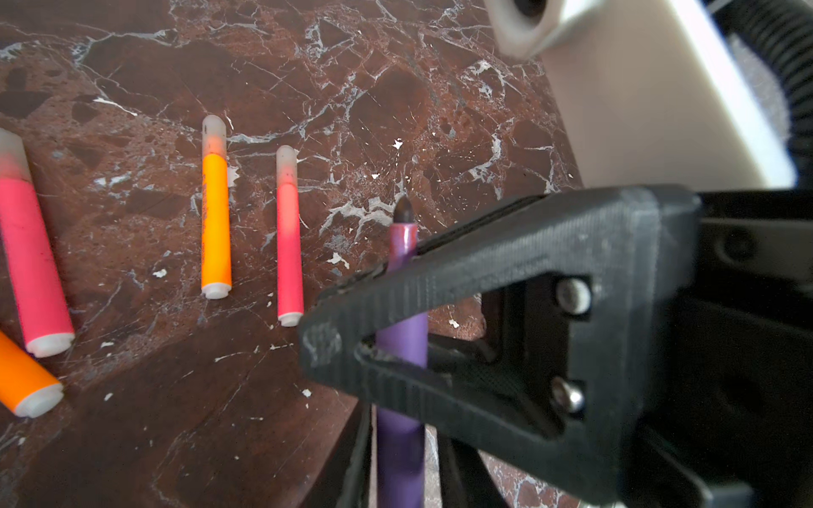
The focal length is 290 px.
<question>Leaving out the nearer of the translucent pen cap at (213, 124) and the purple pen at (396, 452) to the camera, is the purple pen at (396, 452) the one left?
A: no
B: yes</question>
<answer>A: no</answer>
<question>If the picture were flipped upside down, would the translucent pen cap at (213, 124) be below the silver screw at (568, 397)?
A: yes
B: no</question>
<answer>A: yes</answer>
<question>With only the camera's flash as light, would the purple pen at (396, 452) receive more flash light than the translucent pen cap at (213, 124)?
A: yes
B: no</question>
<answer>A: yes</answer>
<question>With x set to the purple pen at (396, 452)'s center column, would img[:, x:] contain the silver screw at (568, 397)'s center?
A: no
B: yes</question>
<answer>B: yes</answer>
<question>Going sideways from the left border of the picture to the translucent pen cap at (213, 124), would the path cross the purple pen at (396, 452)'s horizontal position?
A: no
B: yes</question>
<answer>A: no</answer>
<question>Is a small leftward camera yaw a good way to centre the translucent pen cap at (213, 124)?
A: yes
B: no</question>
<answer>A: yes</answer>
